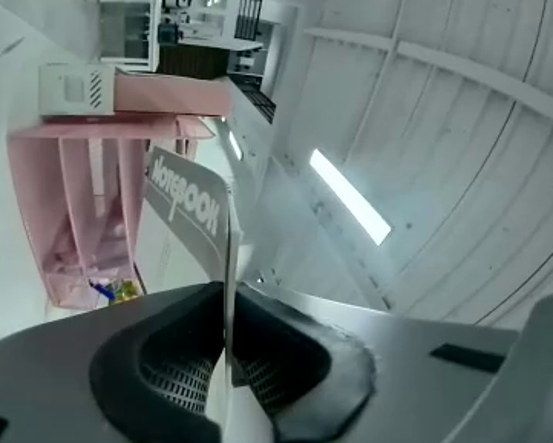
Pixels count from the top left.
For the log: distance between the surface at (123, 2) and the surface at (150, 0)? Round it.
Looks like 22in.

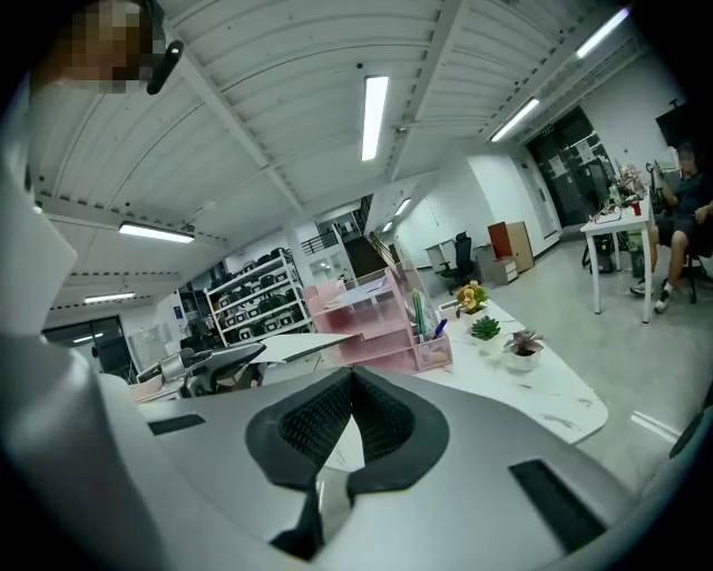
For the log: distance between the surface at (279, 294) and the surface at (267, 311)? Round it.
Looks like 16in.

